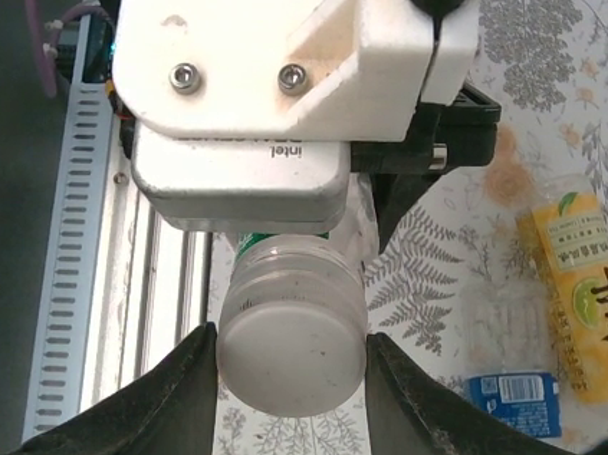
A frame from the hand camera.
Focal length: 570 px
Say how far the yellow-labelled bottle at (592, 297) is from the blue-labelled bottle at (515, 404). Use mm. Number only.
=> 100
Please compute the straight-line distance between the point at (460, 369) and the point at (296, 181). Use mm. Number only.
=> 385
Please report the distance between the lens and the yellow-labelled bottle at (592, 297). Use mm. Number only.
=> 411
